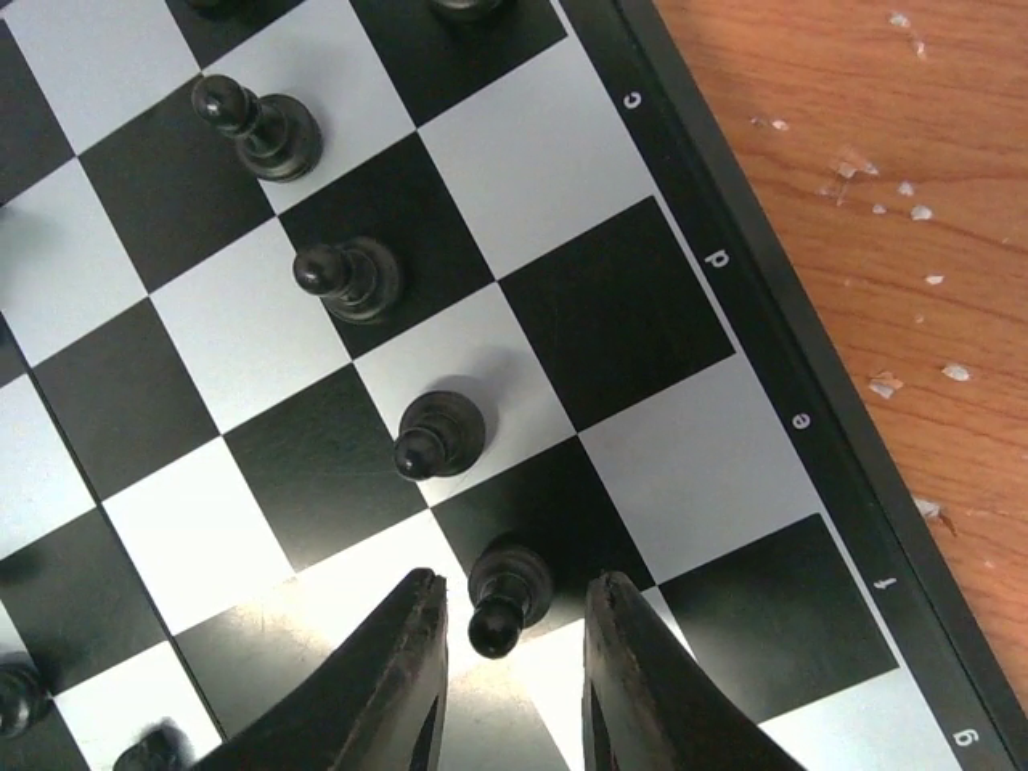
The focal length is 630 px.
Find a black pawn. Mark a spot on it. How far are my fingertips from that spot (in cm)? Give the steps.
Where the fingertips would meet: at (523, 596), depth ≈ 9.6 cm
Black pawn: at (277, 135), depth ≈ 10.8 cm
Ahead = object depth − fingertip depth = 10.8 − 9.6 = 1.2 cm
Right of the fingertips ≈ -4.2 cm
Down from the fingertips ≈ -7.5 cm
Total distance = √(ahead² + right² + down²) = √(1.2² + (-4.2)² + (-7.5)²) = 8.7 cm
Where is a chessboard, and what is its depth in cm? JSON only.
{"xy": [209, 509], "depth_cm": 12.6}
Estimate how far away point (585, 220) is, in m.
0.112
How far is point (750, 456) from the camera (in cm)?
11.1
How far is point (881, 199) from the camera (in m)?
0.120
